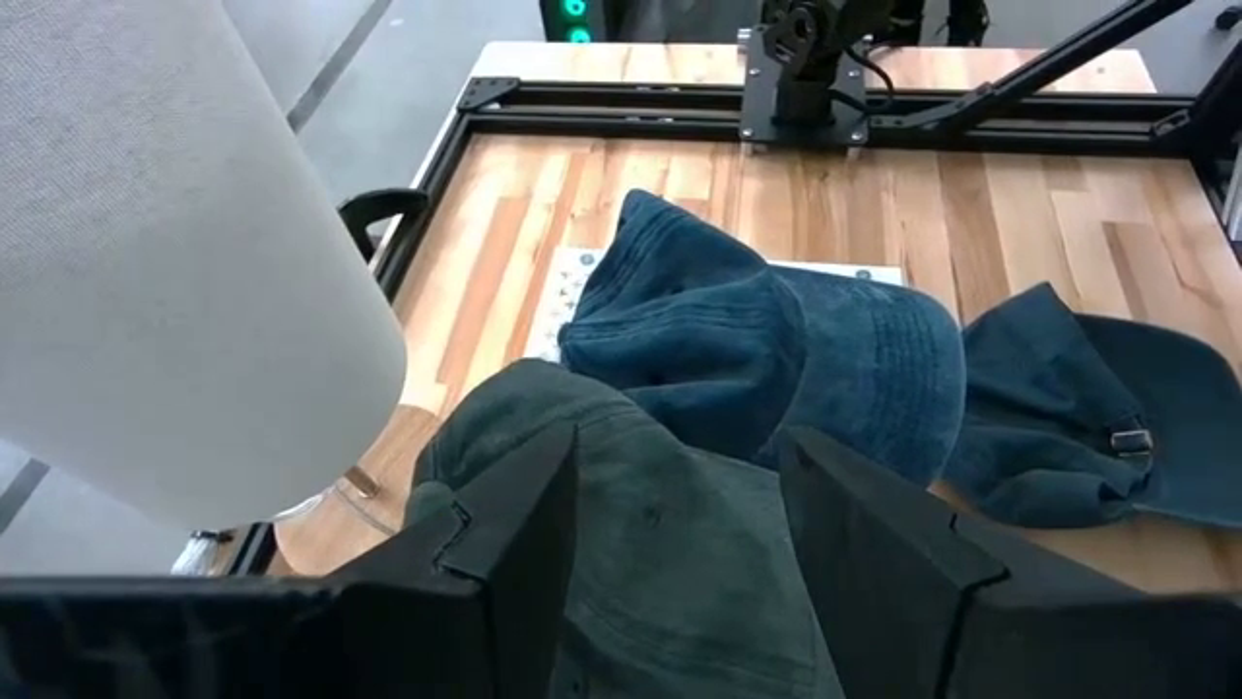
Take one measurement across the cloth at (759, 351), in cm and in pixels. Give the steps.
Physical size ≈ 20.7 cm
Edges: (584, 287), (959, 425)
Size in pixels = √((959 - 584)² + (425 - 287)²) = 400 px
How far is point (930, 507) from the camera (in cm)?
7.4
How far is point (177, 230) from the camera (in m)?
0.188
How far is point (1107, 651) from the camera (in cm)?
4.3
